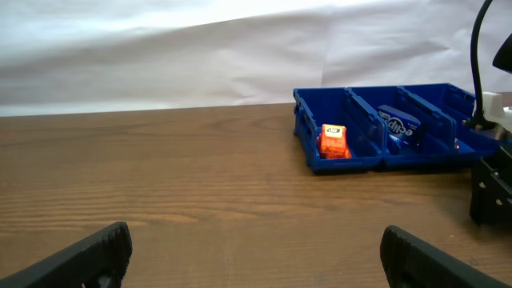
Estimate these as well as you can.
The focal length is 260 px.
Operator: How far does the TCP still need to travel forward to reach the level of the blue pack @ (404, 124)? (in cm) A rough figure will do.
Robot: 33
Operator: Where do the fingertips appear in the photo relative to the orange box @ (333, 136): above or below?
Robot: Below.
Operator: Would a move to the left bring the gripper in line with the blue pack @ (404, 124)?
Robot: No.
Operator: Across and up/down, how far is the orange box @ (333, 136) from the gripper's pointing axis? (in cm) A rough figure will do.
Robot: right 11, down 9
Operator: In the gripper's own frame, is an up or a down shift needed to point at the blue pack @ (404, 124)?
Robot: down
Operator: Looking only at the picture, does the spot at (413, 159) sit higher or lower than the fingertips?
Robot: Higher.
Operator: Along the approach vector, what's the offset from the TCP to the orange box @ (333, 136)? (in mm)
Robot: 293
